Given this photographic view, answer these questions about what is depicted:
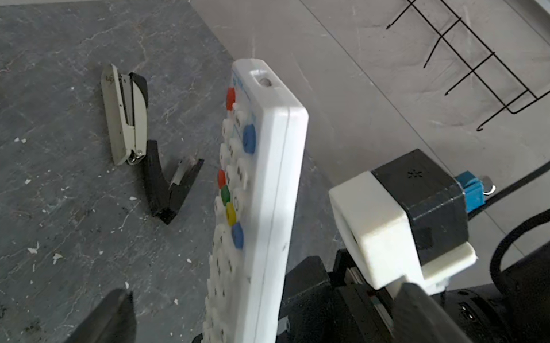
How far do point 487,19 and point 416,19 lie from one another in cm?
11.1

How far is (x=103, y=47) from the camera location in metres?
0.606

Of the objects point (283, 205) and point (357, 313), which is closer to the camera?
point (283, 205)

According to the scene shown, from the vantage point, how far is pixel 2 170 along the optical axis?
433 mm

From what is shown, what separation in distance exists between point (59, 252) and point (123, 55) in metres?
0.328

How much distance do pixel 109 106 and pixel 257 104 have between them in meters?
0.502

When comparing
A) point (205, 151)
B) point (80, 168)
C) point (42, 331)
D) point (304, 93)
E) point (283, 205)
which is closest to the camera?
point (283, 205)

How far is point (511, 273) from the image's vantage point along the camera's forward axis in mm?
216

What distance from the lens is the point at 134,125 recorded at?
54.2 cm

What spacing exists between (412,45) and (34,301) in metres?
0.659

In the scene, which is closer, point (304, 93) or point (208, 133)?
point (208, 133)

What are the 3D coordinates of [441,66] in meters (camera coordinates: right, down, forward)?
(0.299, -0.179, 0.682)

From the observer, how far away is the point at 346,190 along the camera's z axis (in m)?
0.167

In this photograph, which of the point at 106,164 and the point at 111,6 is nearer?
the point at 106,164

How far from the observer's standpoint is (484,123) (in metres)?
0.685

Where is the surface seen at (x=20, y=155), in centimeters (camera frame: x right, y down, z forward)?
(-30.0, -2.0, 45.2)

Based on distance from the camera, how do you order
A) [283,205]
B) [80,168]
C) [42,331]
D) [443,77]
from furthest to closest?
[443,77]
[80,168]
[42,331]
[283,205]

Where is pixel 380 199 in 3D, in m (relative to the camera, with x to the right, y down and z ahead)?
(0.041, 0.009, 0.158)

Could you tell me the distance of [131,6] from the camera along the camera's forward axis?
2.306 feet

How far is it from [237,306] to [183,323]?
1.250 ft

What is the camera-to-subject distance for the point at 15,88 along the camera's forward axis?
484 millimetres

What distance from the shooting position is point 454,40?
25.73 inches
